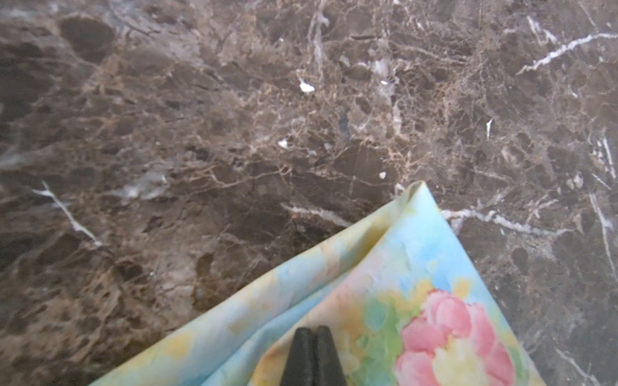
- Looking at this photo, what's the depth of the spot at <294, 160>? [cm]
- Approximately 11.8cm
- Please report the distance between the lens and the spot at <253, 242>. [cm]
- Approximately 10.5cm
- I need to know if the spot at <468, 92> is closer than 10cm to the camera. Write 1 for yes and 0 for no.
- 0
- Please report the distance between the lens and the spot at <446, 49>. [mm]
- Approximately 177mm
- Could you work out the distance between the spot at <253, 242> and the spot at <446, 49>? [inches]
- Approximately 6.9in
